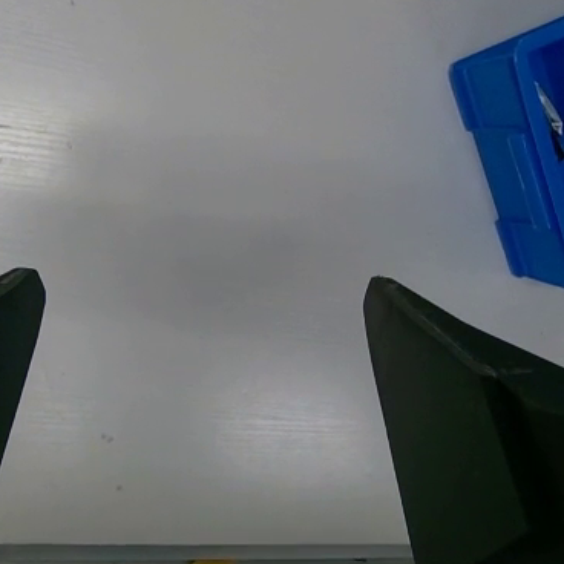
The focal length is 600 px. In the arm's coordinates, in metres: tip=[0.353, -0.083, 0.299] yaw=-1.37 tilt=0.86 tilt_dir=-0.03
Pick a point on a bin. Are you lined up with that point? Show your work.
Bin: pixel (531, 152)
Going straight down, the gripper lands at: (114, 220)
Gap right in the picture ≈ 0.274 m
Gap up in the picture ≈ 0.049 m
Picture right, in the arm's axes = (cos(yaw), sin(yaw)) = (cos(-1.37), sin(-1.37)) = (0.199, -0.980)
Picture up, in the arm's axes = (-sin(yaw), cos(yaw)) = (0.980, 0.199)
Move = gap right × picture right + gap up × picture up = 0.274 × (0.199, -0.980) + 0.049 × (0.980, 0.199) = (0.103, -0.259) m
Goal = tip + move = (0.353, -0.083) + (0.103, -0.259) = (0.456, -0.342) m
Length of the move = √(0.103² + (-0.259)²) = 0.279 m
Lined up (within 0.02 m)? 0.279 ≥ 0.02, so no
